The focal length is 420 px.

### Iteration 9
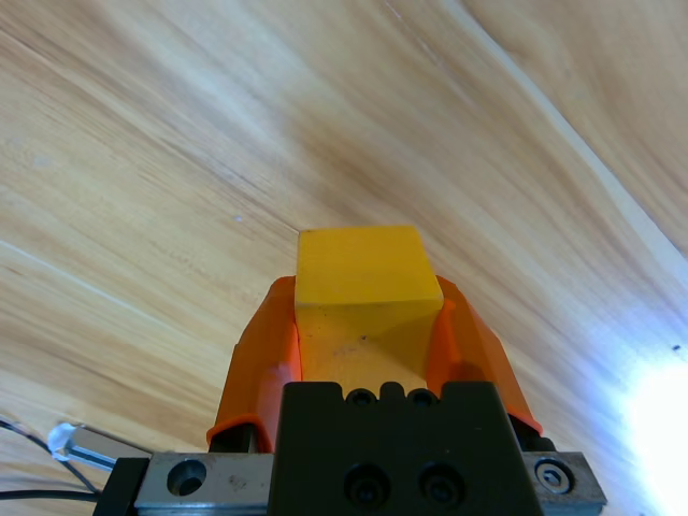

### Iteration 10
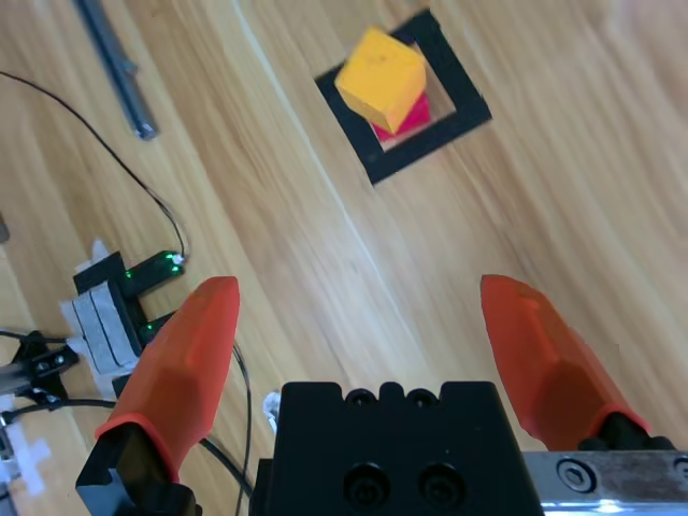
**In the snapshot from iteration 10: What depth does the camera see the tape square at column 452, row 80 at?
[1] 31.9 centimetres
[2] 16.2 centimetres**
1

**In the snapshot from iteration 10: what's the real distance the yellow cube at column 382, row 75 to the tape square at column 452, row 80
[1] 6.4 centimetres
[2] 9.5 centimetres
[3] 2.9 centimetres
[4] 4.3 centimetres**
2

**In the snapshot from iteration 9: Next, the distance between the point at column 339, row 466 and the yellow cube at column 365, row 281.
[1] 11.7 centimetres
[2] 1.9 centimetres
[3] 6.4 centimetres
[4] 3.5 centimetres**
3

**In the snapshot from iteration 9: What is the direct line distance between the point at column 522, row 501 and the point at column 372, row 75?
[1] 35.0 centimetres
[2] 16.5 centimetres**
2

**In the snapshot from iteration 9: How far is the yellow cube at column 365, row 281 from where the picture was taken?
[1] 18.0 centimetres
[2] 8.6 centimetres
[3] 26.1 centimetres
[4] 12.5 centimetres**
4

